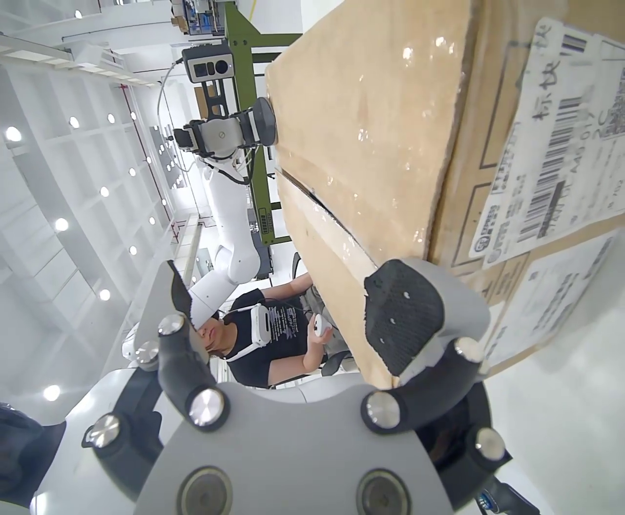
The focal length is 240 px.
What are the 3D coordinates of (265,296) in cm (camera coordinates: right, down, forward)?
(-17.4, 22.5, 108.0)

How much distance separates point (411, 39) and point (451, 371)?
10.1 centimetres

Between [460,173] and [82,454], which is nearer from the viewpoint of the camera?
[460,173]

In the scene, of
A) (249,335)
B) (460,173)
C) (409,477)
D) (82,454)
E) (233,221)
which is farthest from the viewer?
(249,335)

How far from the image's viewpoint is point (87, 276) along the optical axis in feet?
14.536

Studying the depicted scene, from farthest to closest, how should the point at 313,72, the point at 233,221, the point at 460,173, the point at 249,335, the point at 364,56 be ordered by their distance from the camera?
1. the point at 249,335
2. the point at 233,221
3. the point at 313,72
4. the point at 364,56
5. the point at 460,173

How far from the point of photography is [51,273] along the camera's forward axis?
11.958ft

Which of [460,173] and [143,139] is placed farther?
[143,139]

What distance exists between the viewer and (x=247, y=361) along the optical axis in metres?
0.888

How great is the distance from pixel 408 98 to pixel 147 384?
127 mm

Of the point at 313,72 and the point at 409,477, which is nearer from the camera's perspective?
the point at 409,477

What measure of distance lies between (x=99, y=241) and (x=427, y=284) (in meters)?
6.079

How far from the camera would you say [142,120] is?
618.5 cm

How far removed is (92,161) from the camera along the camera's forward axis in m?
4.720

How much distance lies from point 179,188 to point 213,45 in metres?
7.218

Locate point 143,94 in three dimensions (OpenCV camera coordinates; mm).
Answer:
(-4329, -4190, 6019)

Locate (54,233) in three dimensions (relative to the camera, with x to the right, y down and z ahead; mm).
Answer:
(-4387, -260, 3862)

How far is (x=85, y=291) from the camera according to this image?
13.683ft

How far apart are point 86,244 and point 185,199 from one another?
9.185 ft

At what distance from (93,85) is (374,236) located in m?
7.862

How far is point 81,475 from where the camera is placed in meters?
0.265

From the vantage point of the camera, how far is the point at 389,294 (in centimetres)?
9.0

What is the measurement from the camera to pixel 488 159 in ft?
0.214
